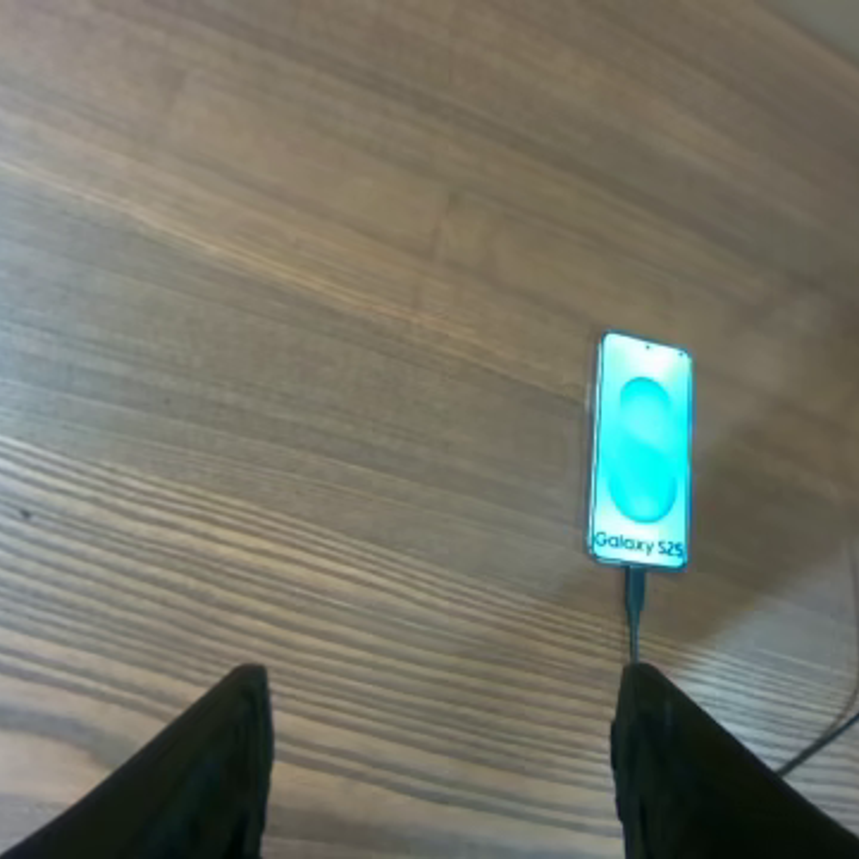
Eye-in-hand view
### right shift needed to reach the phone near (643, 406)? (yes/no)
Yes.

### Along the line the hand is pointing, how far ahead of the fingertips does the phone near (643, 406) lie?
About 37.8 cm.

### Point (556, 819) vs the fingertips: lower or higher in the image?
Lower.

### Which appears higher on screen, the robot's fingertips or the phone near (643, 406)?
The phone near (643, 406).

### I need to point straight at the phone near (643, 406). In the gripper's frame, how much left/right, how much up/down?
Right 12.2 cm and down 13.0 cm.

